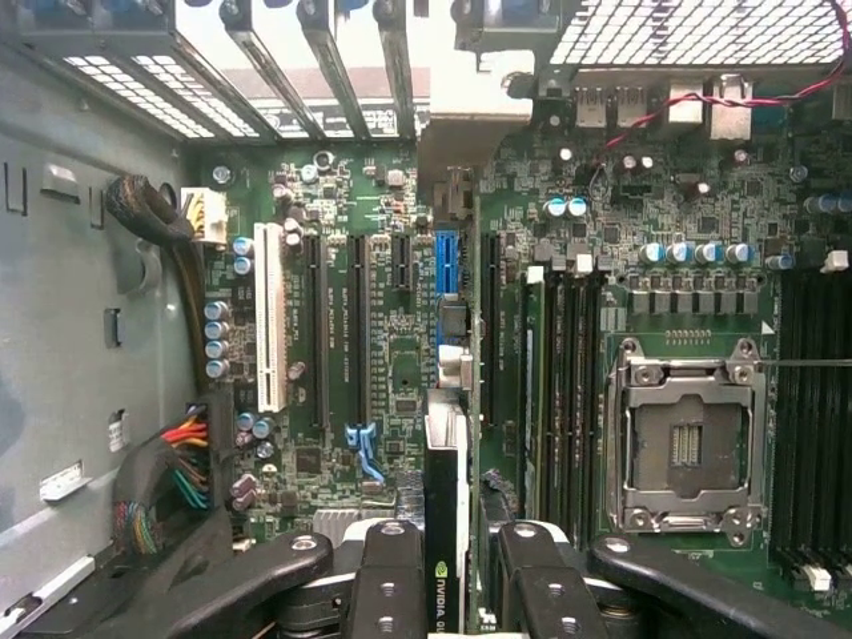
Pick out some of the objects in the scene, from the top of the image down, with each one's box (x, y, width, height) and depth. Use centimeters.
- green computer motherboard: [200, 109, 652, 515], 24.1 cm
- black cable bundle: [105, 176, 103, 215], 18.5 cm
- white PCI slot: [254, 224, 32, 189], 23.6 cm
- blue PCIe slot: [435, 230, 23, 117], 24.0 cm
- black RAM slot: [481, 234, 20, 192], 23.9 cm
- black RAM slot: [391, 234, 22, 58], 24.0 cm
- black RAM slot: [305, 236, 25, 193], 24.2 cm
- black RAM slot: [347, 236, 23, 189], 24.8 cm
- black RAM slot: [771, 272, 81, 316], 25.2 cm
- black RAM slot: [539, 273, 29, 250], 25.0 cm
- black RAM slot: [518, 276, 30, 243], 22.9 cm
- black RAM slot: [558, 277, 42, 271], 24.4 cm
- black RAM slot: [515, 290, 16, 224], 24.9 cm
- silver CPU socket: [607, 338, 160, 209], 25.0 cm
- black cable bundle: [113, 437, 67, 118], 19.3 cm

